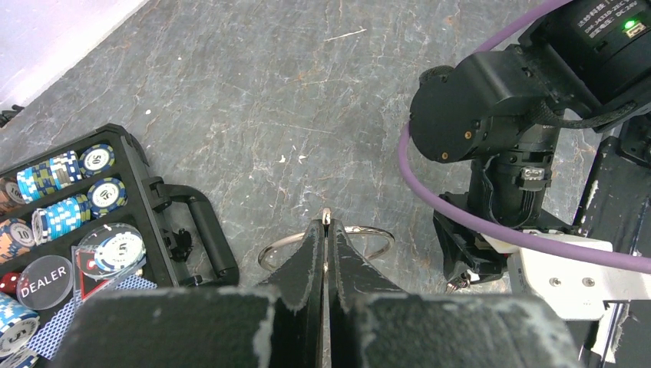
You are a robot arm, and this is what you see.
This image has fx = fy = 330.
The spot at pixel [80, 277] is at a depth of 30.9 cm.
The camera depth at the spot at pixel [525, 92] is 18.4 cm.
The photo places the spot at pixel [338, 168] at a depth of 42.6 cm.
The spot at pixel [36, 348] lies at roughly 27.7 cm from the camera.
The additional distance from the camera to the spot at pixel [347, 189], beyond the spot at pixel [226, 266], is 6.0 cm.
